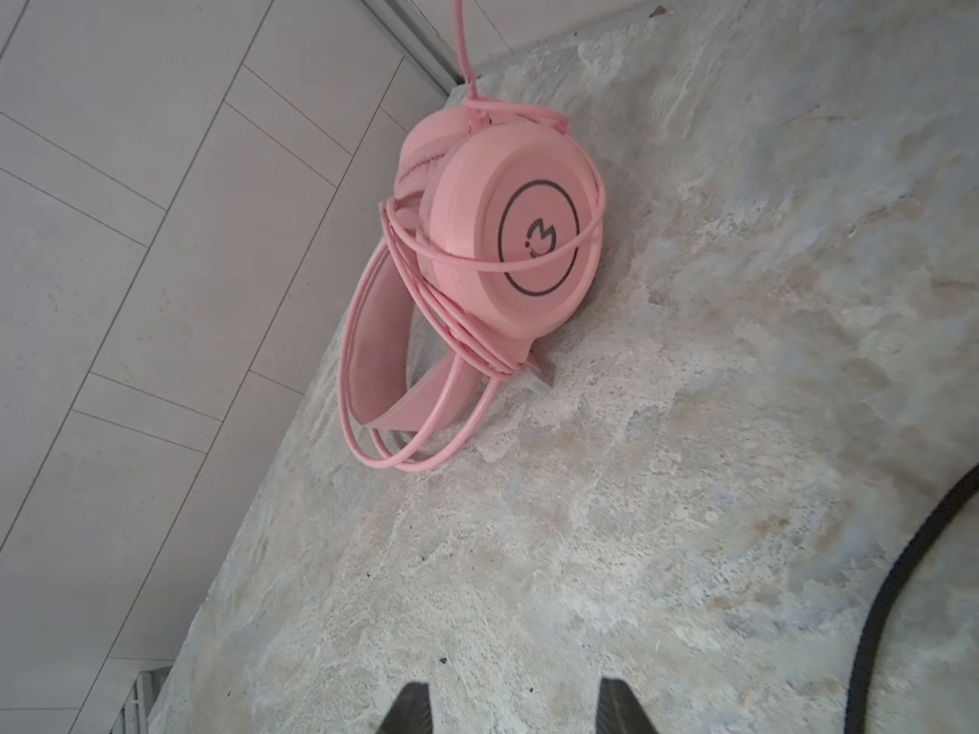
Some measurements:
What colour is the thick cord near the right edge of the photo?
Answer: Black
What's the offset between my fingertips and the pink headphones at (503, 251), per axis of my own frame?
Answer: left by 0.1 cm; up by 4.8 cm; forward by 18.9 cm
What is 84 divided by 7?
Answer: 12
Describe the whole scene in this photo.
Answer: A pink headset with its cable wrapped around it rests on a mottled grey, stone-like surface beside a pale tiled wall. A dark cord curves in at the right, and two dark gripper tips show at the bottom edge.
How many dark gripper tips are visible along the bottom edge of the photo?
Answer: Two
